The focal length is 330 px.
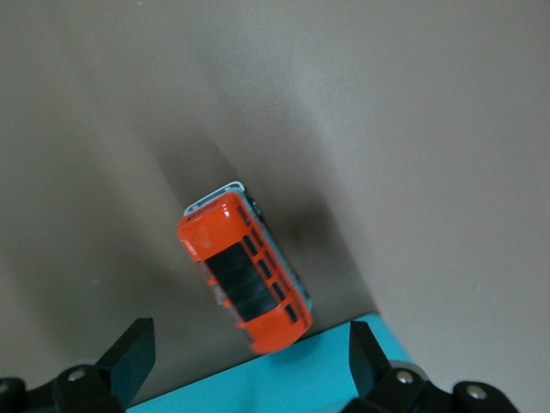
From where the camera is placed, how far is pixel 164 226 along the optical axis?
0.851 feet

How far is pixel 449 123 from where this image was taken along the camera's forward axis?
238 mm

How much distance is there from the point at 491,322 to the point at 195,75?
0.994ft

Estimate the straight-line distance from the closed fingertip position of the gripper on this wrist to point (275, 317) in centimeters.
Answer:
5.7

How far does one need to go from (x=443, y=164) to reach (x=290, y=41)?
142mm

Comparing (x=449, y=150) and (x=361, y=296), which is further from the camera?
(x=361, y=296)

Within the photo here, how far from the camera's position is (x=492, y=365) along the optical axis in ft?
0.917

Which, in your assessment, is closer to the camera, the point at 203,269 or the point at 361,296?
the point at 203,269

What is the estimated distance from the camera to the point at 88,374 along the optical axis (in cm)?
10.7

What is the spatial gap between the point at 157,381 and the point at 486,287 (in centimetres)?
28.8

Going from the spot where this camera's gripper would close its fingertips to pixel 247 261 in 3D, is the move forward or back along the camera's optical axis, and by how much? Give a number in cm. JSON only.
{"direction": "forward", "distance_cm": 4.8}

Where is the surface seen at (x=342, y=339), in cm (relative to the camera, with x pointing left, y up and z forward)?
(-5.0, -10.1, 25.5)

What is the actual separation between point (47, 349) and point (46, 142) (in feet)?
0.582

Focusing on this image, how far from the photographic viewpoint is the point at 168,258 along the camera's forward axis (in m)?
0.265

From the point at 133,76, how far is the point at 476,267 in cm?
29.7

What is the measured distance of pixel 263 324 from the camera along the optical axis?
0.220 metres

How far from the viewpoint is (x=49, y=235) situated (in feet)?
0.861

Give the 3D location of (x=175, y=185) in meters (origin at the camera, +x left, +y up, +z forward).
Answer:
(0.077, 0.017, 0.252)

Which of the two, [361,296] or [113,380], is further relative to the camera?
[361,296]

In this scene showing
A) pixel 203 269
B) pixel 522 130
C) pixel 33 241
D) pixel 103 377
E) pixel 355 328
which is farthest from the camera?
pixel 33 241

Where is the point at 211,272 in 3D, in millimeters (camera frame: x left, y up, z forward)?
(42, -42, 215)

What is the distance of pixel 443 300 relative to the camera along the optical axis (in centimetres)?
26.8

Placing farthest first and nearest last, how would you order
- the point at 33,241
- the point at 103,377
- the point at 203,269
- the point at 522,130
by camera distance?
1. the point at 33,241
2. the point at 522,130
3. the point at 203,269
4. the point at 103,377

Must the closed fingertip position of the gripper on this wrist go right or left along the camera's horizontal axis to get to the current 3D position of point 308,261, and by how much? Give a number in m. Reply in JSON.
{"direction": "right", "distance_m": 0.036}

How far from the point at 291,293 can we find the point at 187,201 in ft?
0.344

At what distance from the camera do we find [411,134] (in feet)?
0.790

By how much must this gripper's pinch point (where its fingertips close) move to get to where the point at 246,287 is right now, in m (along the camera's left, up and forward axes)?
(0.009, 0.008, 0.051)
